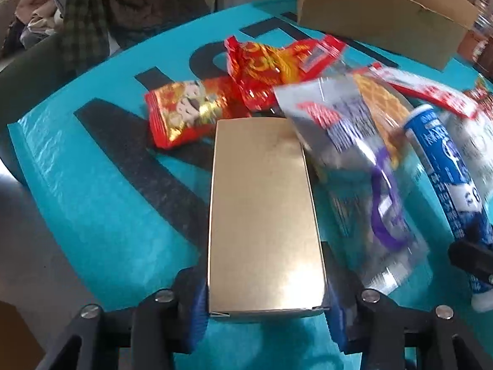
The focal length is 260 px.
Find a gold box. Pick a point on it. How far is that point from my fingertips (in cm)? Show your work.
Where the fingertips would meet: pixel (264, 247), depth ~ 13.1 cm
Gold box: pixel (265, 215), depth ~ 10.3 cm
Forward = object depth - fingertip depth = 10.3 - 13.1 = -2.8 cm
Right of the fingertips ~ 0.1 cm
Down from the fingertips ~ -2.1 cm
Straight-line distance = sqrt(forward**2 + right**2 + down**2) = sqrt((-2.8)**2 + 0.1**2 + (-2.1)**2) = 3.5 cm
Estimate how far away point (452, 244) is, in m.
0.129
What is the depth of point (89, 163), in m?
0.138
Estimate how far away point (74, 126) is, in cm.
14.9
